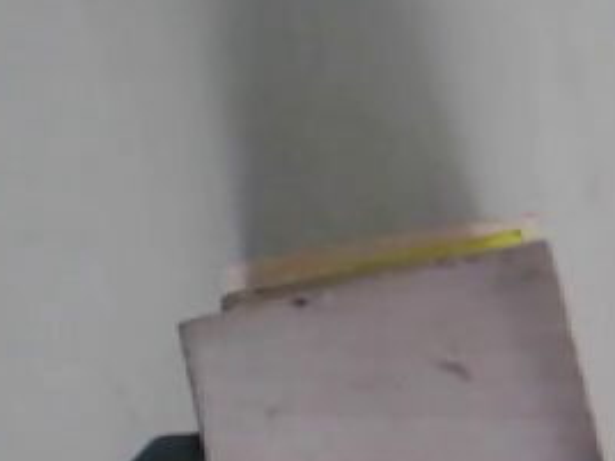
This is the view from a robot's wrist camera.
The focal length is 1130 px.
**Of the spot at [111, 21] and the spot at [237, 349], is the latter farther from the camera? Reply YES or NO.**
NO

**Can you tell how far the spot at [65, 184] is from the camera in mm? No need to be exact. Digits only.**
374

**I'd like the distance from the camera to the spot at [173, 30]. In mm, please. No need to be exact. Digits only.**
383

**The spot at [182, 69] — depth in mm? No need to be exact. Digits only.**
380

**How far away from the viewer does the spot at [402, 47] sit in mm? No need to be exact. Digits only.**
378

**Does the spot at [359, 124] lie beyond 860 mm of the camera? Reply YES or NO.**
NO

